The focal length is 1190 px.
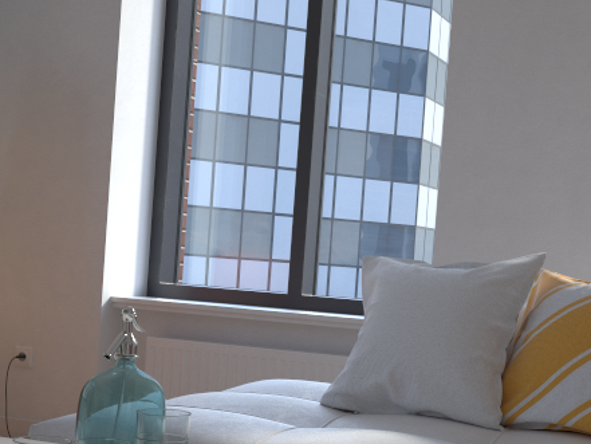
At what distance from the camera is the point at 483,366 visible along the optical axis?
2.84 m

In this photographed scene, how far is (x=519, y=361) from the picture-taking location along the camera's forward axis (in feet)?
9.37

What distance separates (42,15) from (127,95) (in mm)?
456

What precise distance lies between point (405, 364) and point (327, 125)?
2062 mm

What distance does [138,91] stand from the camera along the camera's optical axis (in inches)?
190

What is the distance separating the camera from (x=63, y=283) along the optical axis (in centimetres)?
470

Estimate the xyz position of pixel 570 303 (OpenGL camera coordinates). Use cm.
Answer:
(67, -20, -286)

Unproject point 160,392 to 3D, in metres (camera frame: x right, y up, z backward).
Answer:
(-0.20, -0.25, -1.79)

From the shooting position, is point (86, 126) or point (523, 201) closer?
point (523, 201)

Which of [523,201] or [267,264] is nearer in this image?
[523,201]

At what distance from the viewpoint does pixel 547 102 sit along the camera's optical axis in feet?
13.2

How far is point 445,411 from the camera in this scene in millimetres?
2834

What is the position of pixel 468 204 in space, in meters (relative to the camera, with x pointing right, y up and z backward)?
(0.60, 0.06, -4.11)

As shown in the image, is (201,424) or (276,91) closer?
(201,424)

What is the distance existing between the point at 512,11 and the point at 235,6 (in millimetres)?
1358

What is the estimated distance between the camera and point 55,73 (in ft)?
15.6

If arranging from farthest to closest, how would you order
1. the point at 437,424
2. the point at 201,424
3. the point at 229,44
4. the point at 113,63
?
the point at 229,44
the point at 113,63
the point at 437,424
the point at 201,424

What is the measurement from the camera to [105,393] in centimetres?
175

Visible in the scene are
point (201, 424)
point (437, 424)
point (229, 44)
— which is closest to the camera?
point (201, 424)

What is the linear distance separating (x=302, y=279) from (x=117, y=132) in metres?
0.90

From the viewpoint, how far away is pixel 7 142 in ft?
15.8

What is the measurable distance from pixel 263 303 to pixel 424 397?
1941 millimetres

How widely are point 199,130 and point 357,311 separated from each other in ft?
3.47
